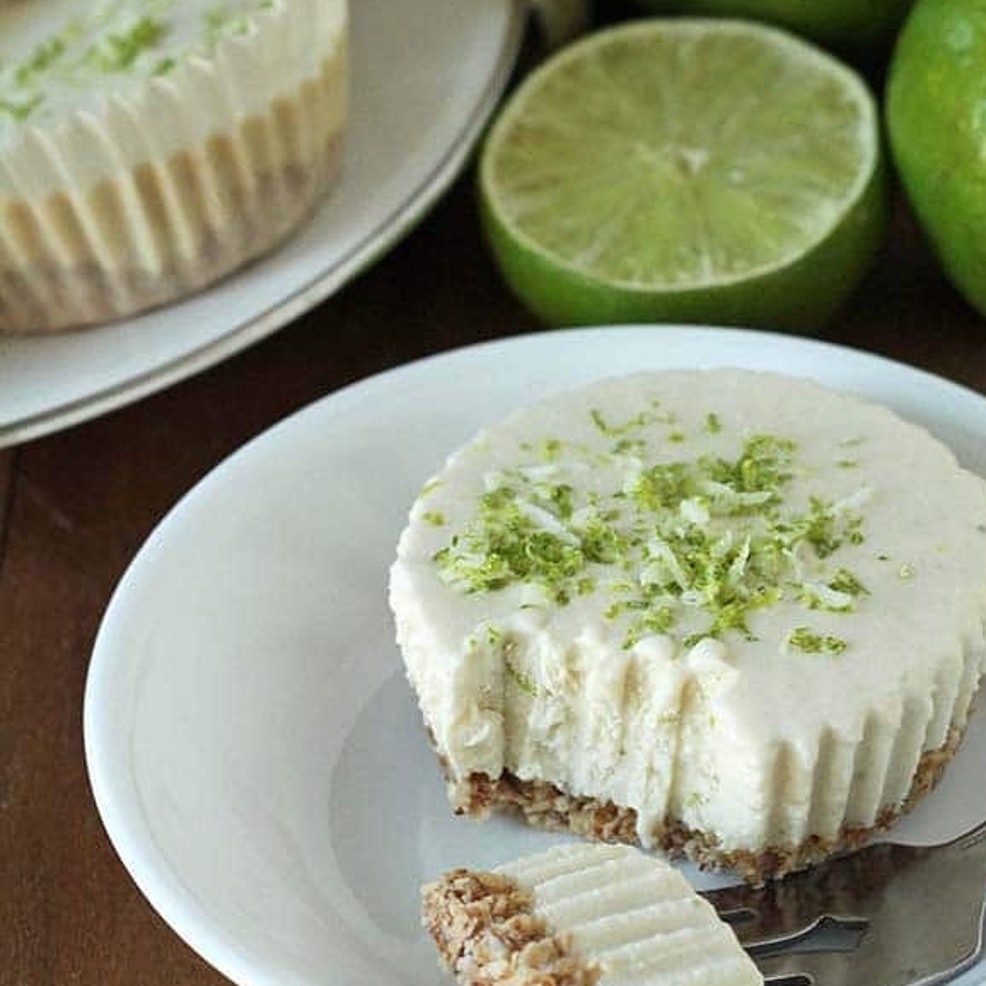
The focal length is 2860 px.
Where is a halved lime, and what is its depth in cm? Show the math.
Pixel: (684, 179)
Edges: (480, 186), (882, 169)
Span in pixels = √((882 - 480)² + (186 - 169)²) = 402 px
Physical span ≈ 5.6 cm
Distance from the camera = focal length · physical span / span in pixels = 2860 · 5.6 / 402 = 39.8 cm
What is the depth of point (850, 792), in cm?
31.4
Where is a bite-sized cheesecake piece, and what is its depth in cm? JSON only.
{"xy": [698, 616], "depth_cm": 31.2}
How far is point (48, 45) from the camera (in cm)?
39.5
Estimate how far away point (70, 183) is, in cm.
37.0
